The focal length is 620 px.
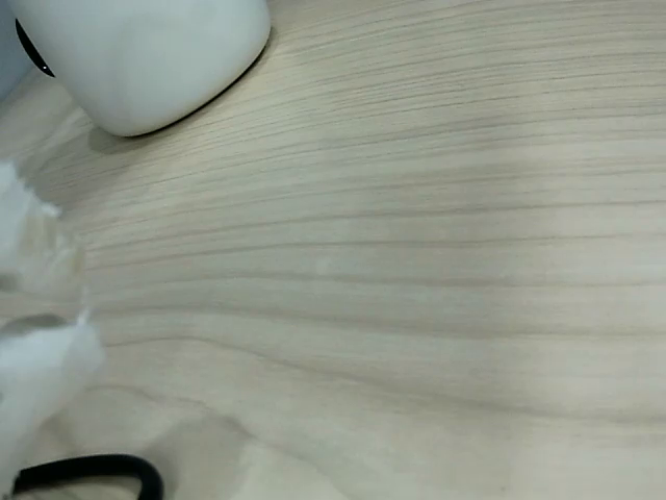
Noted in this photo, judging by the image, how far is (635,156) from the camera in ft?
0.301

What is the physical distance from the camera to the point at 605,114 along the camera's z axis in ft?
0.327

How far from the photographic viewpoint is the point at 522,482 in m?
0.073

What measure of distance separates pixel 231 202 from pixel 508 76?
6.7 cm

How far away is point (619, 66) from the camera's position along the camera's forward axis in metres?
0.104

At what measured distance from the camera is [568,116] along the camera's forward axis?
0.104m

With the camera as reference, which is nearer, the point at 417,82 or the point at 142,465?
the point at 142,465

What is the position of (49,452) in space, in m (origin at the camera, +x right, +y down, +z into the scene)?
(-0.068, 0.041, 0.111)

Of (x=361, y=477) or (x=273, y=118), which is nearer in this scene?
(x=361, y=477)

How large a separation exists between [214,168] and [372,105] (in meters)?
0.043

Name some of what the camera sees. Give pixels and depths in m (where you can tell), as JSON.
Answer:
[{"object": "black cable", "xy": [94, 467]}, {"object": "mug", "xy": [146, 52], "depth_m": 0.146}]

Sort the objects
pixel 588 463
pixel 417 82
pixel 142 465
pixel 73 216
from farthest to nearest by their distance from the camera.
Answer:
1. pixel 73 216
2. pixel 417 82
3. pixel 142 465
4. pixel 588 463

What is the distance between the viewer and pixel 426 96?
126 millimetres

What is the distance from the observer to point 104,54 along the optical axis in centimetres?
14.3

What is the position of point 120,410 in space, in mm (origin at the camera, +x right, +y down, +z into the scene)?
(-49, 29, 113)

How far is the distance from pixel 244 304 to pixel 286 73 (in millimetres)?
75

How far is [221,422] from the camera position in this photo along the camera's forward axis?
0.100 metres

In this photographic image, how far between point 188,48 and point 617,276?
12.3 cm
